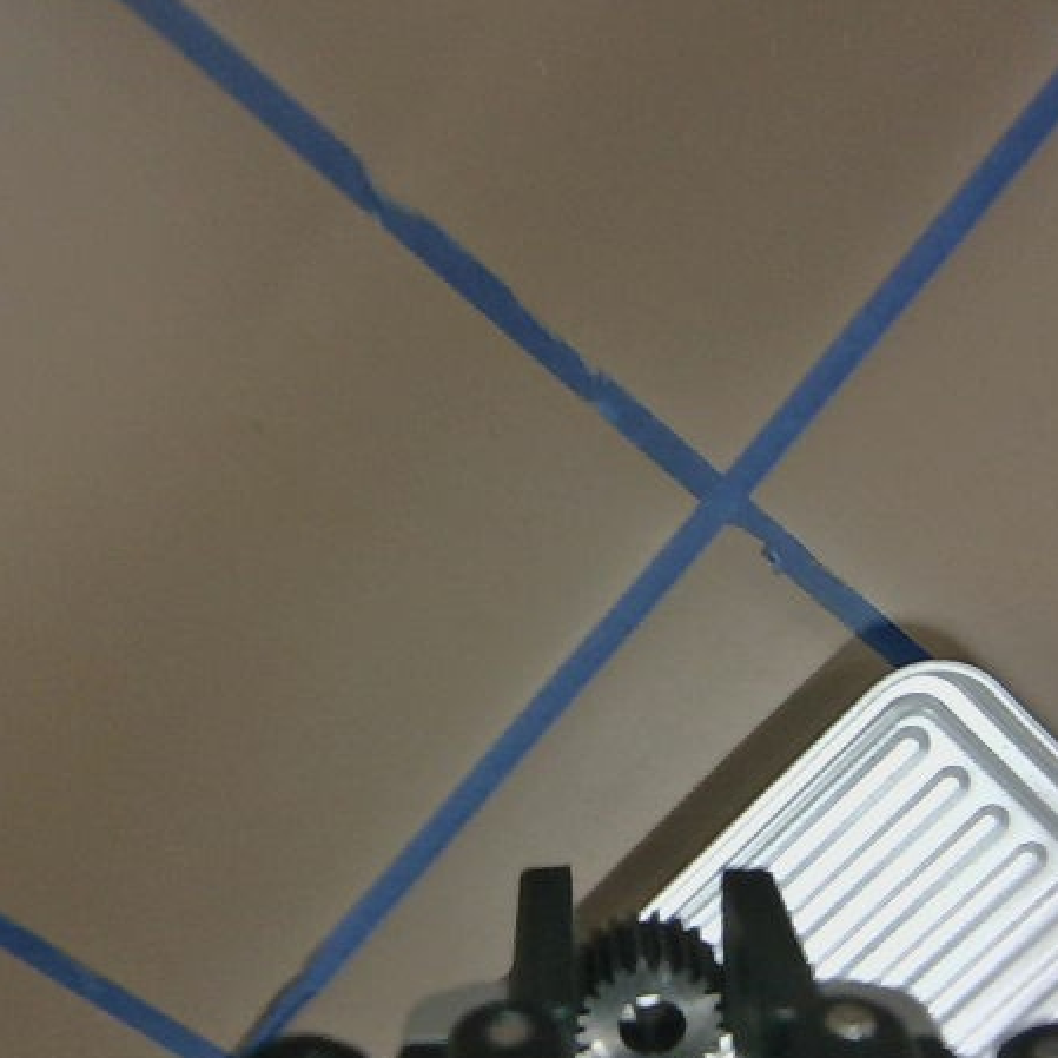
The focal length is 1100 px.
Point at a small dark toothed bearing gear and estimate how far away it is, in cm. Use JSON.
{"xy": [651, 981], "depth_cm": 13.2}
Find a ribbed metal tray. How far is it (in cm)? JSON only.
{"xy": [950, 858], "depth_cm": 35.4}
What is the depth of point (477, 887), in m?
0.344
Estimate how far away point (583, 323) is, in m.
0.305
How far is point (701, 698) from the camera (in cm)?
33.5
